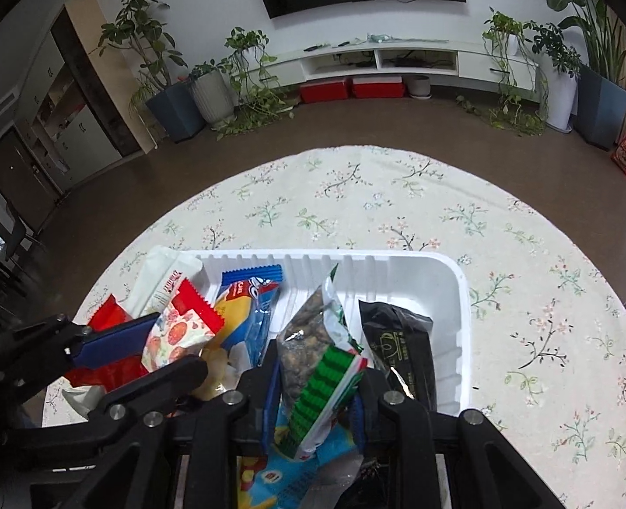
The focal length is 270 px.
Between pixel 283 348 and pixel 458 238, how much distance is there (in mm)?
171

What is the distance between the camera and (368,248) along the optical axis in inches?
8.37

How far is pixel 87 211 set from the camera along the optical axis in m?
2.082

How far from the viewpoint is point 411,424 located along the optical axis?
58mm

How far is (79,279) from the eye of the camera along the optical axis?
1353 mm

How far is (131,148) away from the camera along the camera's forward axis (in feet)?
7.746

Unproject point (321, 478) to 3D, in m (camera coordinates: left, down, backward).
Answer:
(-0.005, 0.123, -0.111)

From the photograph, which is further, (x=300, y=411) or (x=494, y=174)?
(x=494, y=174)

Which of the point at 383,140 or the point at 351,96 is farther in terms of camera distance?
the point at 351,96

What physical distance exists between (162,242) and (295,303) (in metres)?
0.218

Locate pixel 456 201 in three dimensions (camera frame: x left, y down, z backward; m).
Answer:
(-0.134, -0.053, -0.224)

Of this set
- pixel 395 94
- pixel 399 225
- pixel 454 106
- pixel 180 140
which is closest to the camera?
pixel 399 225

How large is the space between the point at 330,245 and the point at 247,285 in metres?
0.083

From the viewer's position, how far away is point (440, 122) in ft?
4.363

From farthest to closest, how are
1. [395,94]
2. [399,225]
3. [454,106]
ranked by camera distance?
[395,94]
[454,106]
[399,225]

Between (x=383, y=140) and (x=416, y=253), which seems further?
(x=383, y=140)

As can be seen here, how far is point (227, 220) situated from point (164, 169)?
2033 millimetres

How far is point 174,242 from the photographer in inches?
11.77

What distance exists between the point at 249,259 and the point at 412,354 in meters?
0.133

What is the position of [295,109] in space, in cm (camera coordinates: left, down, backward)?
(13.6, -113.8, -187.9)

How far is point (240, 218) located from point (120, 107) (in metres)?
2.876

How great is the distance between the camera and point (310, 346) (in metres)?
0.096

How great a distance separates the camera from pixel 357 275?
7.16 inches
